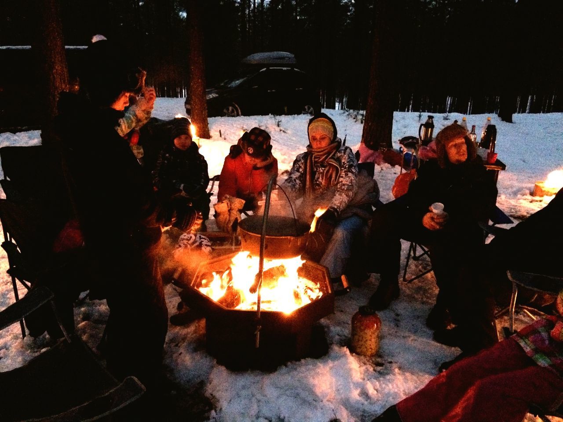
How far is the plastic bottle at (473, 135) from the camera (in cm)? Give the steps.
Edges: (473, 124), (476, 146)
Actual size ≈ 27.4 cm
Size in the image = √((476 − 473)² + (146 − 124)²) = 22 px
Focal length ≈ 390 px
Depth = focal length × actual size / size in the image = 390 × 27.4 / 22 = 485.7 cm
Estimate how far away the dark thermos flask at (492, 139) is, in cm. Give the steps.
Edges: (492, 124), (493, 153)
Actual size ≈ 35.6 cm
Size in the image = √((493 − 492)² + (153 − 124)²) = 29 px
Depth = focal length × actual size / size in the image = 390 × 35.6 / 29 = 478.8 cm
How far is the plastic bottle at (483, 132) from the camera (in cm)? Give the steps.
Edges: (491, 117), (479, 143)
Actual size ≈ 35.9 cm
Size in the image = √((491 − 479)² + (143 − 117)²) = 29 px
Depth = focal length × actual size / size in the image = 390 × 35.9 / 29 = 482.8 cm
